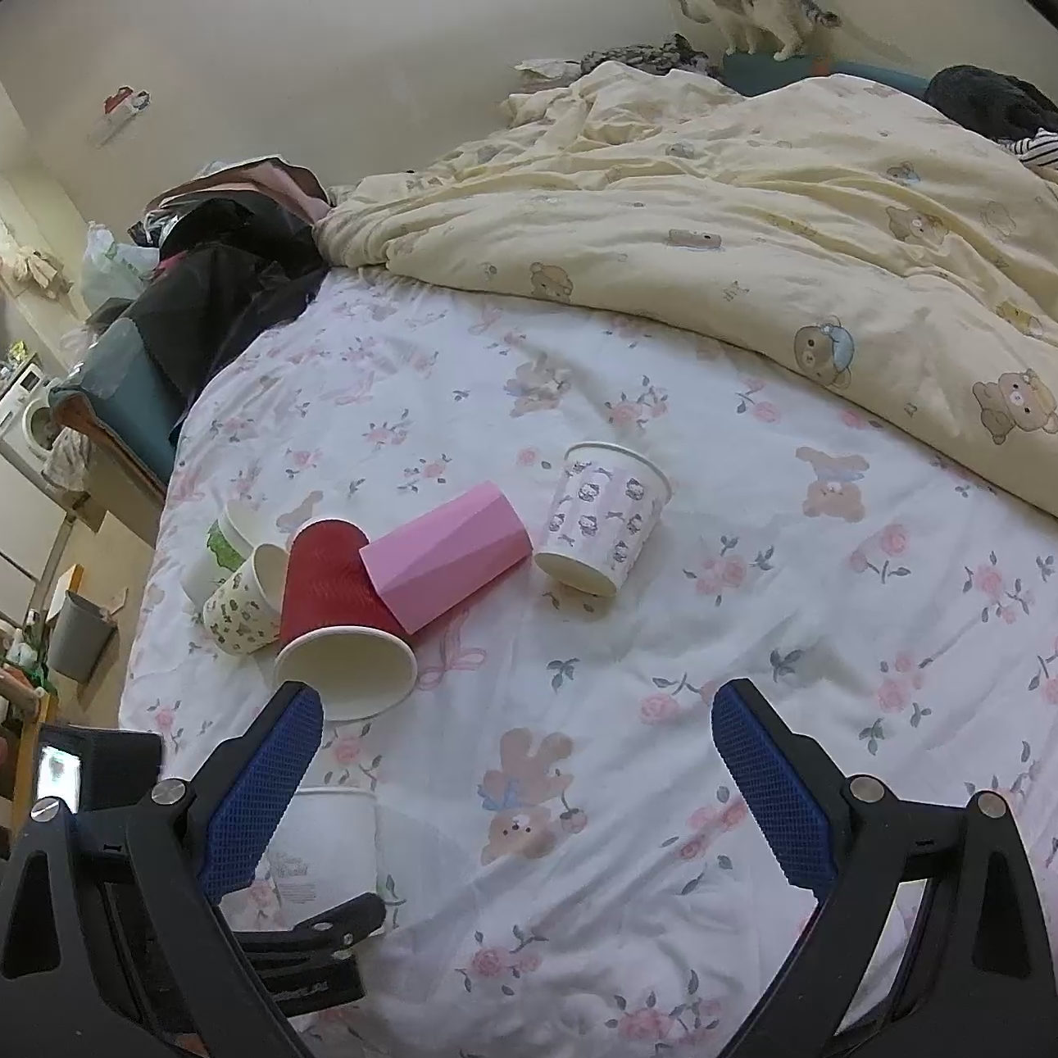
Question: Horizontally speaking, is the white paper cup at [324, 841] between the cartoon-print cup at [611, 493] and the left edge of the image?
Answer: Yes.

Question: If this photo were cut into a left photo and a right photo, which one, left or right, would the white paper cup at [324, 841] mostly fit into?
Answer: Left.

